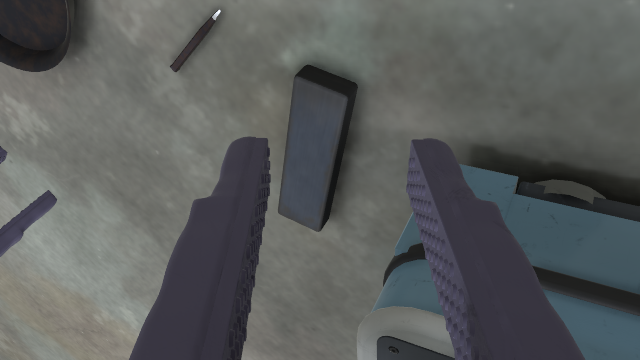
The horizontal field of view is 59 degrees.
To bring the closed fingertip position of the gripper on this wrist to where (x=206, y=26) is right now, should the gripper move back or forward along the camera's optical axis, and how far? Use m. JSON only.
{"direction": "forward", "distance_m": 0.385}

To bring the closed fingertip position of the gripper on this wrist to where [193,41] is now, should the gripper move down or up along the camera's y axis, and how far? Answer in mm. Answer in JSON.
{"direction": "up", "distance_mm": 135}

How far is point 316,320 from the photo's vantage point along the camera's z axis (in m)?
0.801

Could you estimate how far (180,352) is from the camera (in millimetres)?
86

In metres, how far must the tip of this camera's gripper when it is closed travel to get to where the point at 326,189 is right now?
0.419

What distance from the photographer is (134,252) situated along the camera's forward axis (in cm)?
92.0

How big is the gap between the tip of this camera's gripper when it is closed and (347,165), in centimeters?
42.5

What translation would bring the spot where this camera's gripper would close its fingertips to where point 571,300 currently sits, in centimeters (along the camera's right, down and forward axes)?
(14.9, 7.9, 18.0)

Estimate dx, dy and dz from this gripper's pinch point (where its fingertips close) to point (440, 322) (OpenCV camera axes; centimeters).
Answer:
(6.7, 9.0, 17.2)

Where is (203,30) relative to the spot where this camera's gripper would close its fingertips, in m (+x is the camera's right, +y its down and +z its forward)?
(-0.120, -0.142, 0.389)

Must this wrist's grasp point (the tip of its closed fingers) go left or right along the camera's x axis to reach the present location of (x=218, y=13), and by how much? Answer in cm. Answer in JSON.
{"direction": "left", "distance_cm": 10.2}

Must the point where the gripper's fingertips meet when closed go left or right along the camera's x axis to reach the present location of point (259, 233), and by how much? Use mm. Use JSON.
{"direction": "left", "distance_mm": 21}

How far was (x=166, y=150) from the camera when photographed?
2.346 feet

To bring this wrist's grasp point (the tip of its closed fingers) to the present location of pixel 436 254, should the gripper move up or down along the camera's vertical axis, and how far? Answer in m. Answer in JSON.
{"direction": "down", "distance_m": 0.021}

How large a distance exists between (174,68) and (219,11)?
9.9 cm

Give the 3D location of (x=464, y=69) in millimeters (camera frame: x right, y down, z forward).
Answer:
(119, -91, 467)

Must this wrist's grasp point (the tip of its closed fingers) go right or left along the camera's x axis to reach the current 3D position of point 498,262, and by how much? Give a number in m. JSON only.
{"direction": "right", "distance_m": 0.028}

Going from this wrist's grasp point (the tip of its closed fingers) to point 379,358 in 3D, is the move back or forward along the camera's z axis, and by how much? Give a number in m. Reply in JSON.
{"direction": "forward", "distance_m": 0.208}
